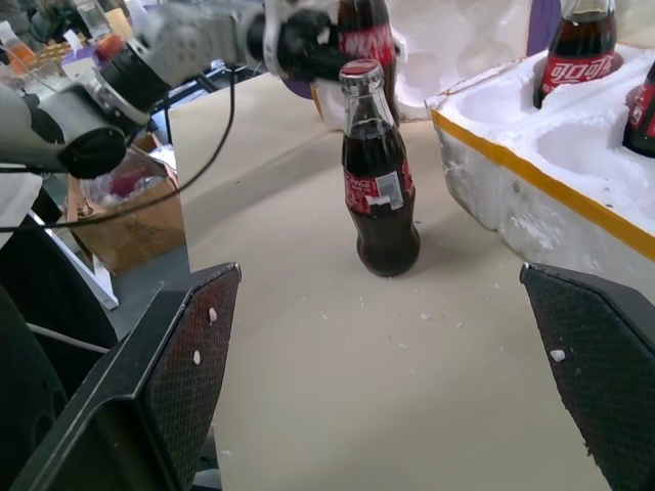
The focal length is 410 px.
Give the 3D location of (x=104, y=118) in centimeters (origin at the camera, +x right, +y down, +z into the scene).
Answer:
(-21.0, -12.2, 38.7)

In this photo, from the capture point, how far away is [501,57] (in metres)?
0.485

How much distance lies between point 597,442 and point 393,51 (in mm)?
376

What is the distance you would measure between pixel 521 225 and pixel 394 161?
0.346 ft

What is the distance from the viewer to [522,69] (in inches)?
13.92

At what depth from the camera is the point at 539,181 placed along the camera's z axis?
0.260 meters

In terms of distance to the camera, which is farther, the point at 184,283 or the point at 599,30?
the point at 599,30

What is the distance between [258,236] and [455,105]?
0.232 meters

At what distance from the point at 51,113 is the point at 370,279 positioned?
1.079 feet

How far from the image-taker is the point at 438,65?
491 millimetres

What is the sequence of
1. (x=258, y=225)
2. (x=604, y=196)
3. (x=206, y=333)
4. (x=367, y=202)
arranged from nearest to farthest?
(x=206, y=333) → (x=604, y=196) → (x=367, y=202) → (x=258, y=225)

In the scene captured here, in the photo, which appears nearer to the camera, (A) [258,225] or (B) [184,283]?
(B) [184,283]

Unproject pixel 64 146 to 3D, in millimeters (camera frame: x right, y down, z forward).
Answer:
(-240, -91, 373)

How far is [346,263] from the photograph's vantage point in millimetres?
380

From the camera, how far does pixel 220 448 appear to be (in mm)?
285

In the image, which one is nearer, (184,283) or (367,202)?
(184,283)

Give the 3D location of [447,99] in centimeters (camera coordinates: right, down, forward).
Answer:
(11.0, -12.8, 35.4)

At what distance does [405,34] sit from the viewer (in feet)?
1.537

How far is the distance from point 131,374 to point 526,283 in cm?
8.8

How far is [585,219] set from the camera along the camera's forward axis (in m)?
0.237

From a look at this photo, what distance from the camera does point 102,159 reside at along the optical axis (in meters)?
0.398

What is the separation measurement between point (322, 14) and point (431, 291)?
256 millimetres

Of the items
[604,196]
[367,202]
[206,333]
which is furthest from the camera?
[367,202]
